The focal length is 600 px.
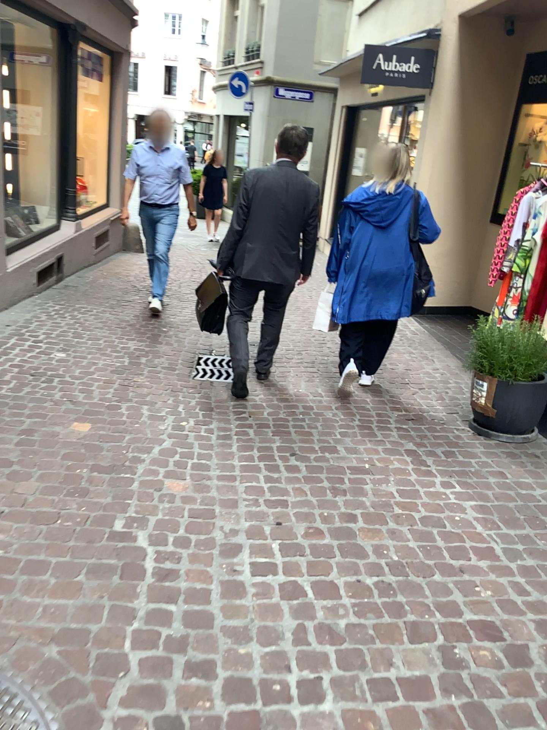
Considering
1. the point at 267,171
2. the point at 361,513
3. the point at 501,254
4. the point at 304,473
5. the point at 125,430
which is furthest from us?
the point at 501,254

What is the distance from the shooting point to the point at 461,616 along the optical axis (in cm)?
200

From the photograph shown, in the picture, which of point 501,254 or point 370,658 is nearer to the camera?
point 370,658

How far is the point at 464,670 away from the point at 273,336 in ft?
8.26

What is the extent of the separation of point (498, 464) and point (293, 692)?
1908mm

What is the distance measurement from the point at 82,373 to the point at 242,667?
252cm

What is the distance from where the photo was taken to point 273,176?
3.54m

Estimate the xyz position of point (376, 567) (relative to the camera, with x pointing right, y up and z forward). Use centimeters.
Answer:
(38, -77, 222)

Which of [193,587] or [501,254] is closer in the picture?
[193,587]

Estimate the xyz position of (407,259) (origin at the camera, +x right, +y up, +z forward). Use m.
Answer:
(0.83, 0.60, 3.71)

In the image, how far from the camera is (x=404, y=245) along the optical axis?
145 inches

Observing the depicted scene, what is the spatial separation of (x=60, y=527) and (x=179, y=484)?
576 mm

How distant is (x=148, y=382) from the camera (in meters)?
3.85

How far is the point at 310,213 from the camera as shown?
3.72m

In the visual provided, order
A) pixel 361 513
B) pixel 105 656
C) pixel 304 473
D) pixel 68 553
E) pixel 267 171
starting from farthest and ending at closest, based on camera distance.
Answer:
pixel 267 171 → pixel 304 473 → pixel 361 513 → pixel 68 553 → pixel 105 656

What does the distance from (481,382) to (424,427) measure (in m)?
0.42

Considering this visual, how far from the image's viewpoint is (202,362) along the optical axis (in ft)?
13.7

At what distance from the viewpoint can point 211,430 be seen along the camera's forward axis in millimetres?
3283

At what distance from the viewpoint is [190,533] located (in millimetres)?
2328

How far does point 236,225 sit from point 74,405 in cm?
141

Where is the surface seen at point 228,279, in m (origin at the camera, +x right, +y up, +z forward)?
(-0.28, 0.48, 3.76)

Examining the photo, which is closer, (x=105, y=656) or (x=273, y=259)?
(x=105, y=656)

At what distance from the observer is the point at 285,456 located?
3068 mm
